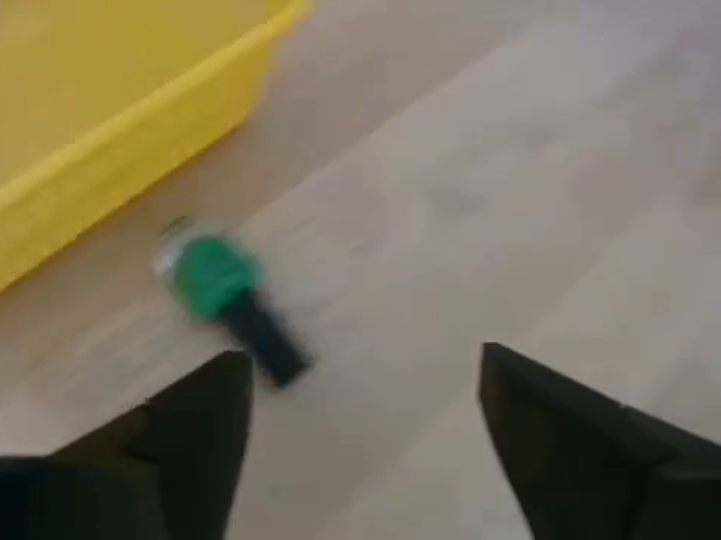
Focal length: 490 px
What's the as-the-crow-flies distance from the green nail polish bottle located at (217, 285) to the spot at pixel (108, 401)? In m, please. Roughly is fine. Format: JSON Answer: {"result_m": 0.05}
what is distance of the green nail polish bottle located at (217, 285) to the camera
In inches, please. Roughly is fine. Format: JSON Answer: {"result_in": 6}
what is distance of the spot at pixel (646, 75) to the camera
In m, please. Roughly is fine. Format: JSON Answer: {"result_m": 0.23}
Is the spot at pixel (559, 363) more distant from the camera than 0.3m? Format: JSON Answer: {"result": false}
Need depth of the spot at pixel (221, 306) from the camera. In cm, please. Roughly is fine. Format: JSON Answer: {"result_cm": 15}
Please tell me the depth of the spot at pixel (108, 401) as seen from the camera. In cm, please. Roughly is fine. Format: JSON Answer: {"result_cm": 14}
